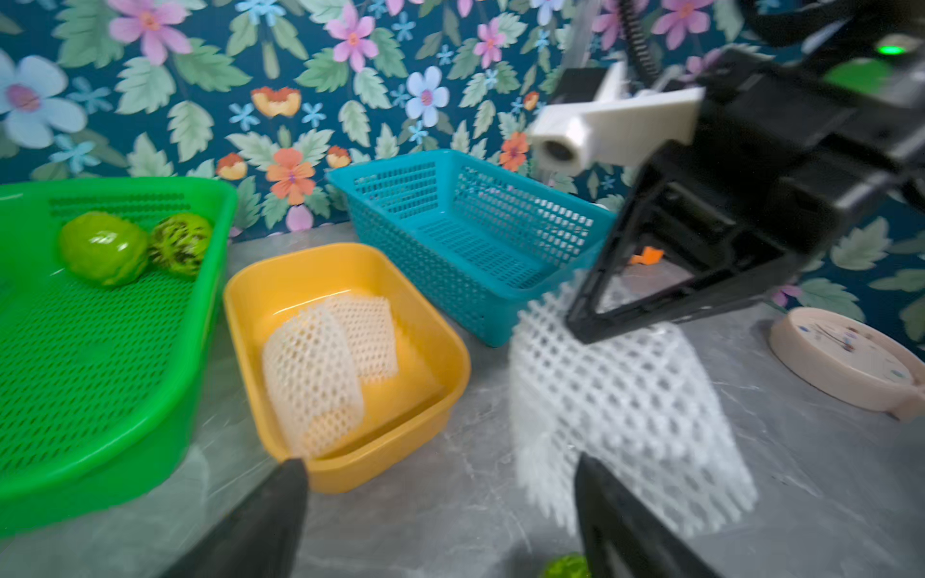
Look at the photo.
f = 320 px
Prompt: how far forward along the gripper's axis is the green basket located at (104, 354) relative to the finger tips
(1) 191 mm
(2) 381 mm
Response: 1

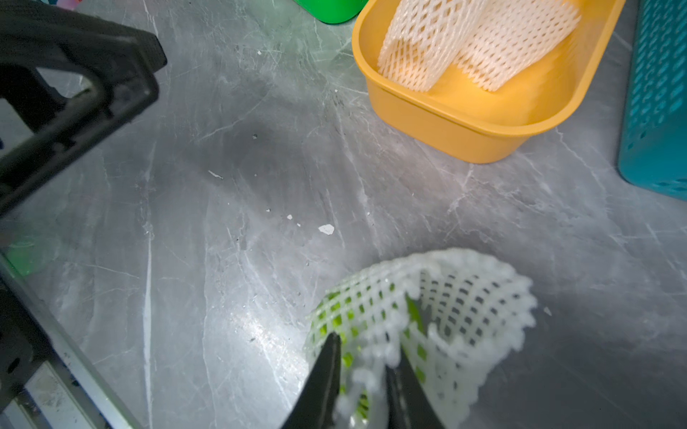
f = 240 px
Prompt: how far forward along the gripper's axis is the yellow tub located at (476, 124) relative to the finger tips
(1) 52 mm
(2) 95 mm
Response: 2

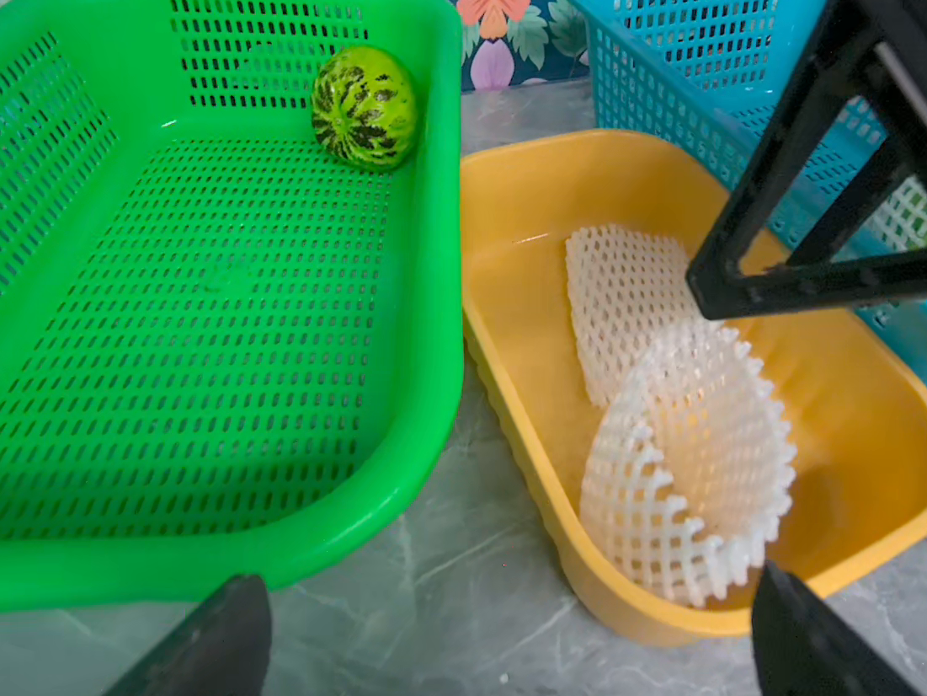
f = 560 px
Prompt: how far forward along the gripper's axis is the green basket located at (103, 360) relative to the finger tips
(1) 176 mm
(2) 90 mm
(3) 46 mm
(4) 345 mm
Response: 1

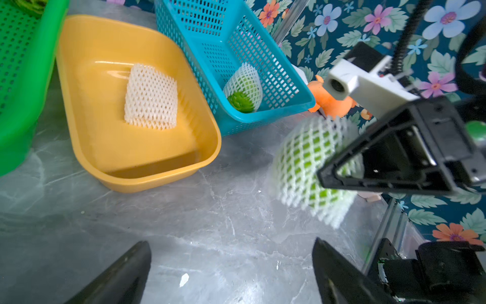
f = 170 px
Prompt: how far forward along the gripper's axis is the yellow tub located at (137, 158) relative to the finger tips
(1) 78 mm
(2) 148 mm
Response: 2

